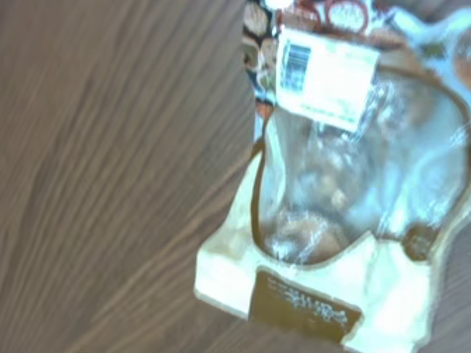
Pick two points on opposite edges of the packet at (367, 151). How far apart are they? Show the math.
Real span ≈ 20.6 cm
Endpoints: (310, 335), (410, 14)
Span in the image = √((410 - 310)² + (335 - 14)²) = 336 px
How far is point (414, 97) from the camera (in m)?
0.216
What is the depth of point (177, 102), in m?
0.300
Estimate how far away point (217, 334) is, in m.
0.369
